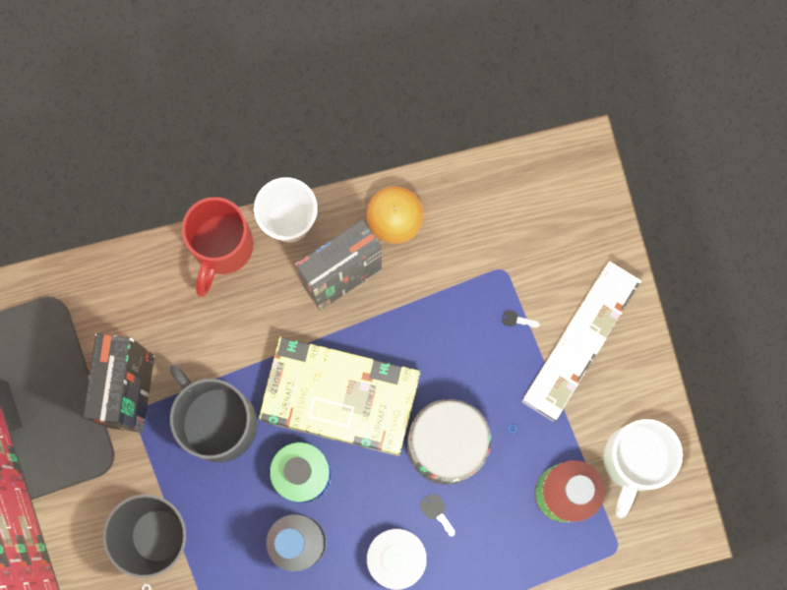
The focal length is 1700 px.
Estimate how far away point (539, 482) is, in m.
1.922
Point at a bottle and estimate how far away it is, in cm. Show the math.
Position in the image: (396, 559)
Edges: (376, 538), (418, 580)
Size in pixels = √((418 - 376)² + (580 - 538)²) = 59 px
Real size ≈ 6.4 cm
Depth = focal length × real size / size in pixels = 1700 × 6.4 / 59 = 184.4 cm
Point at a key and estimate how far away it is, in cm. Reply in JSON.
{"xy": [515, 320], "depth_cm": 199.1}
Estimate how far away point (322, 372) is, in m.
1.923
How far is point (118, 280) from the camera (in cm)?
199.9
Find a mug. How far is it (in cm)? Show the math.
Position in the image: (641, 459)
Edges: (613, 479), (673, 432)
Size in pixels = √((673 - 613)² + (479 - 432)²) = 76 px
Real size ≈ 8.5 cm
Depth = focal length × real size / size in pixels = 1700 × 8.5 / 76 = 190.1 cm
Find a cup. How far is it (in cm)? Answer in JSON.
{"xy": [285, 209], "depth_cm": 200.7}
